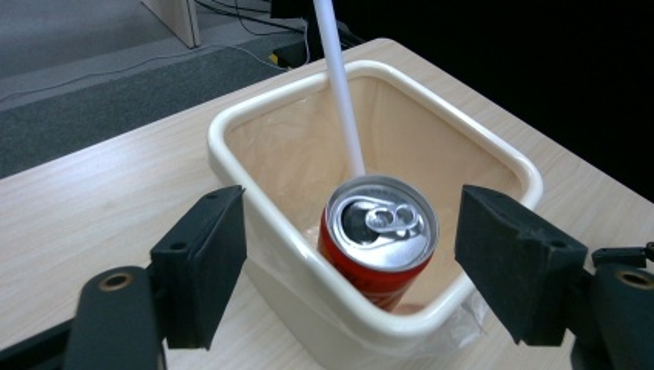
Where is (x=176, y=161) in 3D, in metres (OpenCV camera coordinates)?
(-0.160, -0.026, 0.355)

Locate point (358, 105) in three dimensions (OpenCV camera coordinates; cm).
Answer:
(2.6, -6.5, 27.2)

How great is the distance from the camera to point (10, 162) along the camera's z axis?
1059 millimetres

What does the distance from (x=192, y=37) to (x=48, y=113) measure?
0.659 meters

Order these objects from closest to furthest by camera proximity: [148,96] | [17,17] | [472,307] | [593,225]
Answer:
[472,307]
[593,225]
[148,96]
[17,17]

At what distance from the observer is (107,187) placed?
324 mm

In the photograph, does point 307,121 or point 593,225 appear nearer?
point 307,121

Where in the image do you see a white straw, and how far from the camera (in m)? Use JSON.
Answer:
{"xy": [340, 85], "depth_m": 0.228}

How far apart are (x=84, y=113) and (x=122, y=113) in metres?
0.132

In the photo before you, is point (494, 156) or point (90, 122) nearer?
point (494, 156)

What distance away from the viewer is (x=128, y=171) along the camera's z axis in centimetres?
33.9

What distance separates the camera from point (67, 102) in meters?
1.251

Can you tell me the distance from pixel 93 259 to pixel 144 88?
1293 millimetres

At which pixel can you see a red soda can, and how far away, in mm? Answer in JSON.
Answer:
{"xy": [378, 238], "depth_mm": 153}

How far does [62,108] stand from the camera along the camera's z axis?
1230 millimetres

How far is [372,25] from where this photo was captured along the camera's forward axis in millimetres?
1304

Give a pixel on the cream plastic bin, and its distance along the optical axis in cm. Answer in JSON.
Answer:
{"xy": [255, 105], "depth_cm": 20.1}

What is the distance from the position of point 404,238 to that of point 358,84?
0.147 meters

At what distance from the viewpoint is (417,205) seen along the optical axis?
16.3cm

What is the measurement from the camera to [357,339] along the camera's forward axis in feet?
0.481
